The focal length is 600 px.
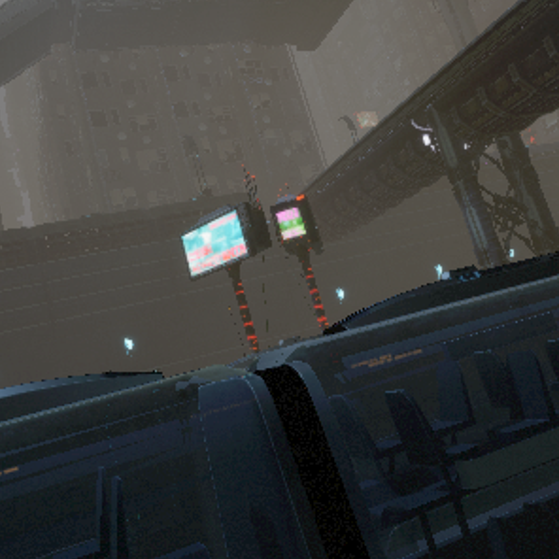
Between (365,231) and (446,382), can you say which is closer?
(446,382)

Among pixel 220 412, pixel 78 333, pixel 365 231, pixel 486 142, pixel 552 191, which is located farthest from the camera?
pixel 552 191

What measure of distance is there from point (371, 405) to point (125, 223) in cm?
2043

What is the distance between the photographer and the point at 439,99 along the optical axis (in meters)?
20.4

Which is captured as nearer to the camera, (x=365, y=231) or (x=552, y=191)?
(x=365, y=231)

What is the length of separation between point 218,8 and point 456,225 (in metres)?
19.6

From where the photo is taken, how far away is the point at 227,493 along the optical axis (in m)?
6.40

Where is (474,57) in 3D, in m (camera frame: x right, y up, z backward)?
(5.99, 6.93, -18.84)

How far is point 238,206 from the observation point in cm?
1724

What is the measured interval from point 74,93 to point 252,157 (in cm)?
1376

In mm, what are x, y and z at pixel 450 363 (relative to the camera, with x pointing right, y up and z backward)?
(2033, -986, -7596)

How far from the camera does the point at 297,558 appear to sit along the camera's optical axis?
193 inches

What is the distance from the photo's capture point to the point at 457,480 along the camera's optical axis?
597 centimetres

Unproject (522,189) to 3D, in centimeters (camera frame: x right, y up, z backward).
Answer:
(861, 330, -2228)

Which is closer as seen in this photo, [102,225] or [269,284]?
[102,225]

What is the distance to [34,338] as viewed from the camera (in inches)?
1053

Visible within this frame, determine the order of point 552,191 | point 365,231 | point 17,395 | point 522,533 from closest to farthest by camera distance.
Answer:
point 17,395 < point 522,533 < point 365,231 < point 552,191

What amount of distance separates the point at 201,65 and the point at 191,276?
32.3 m

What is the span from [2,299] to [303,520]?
25.3 meters

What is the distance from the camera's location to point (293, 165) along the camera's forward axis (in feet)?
147

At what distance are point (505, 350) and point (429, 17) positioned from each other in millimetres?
67276

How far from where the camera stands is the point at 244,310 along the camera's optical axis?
59.3ft

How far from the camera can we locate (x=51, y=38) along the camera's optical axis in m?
35.2
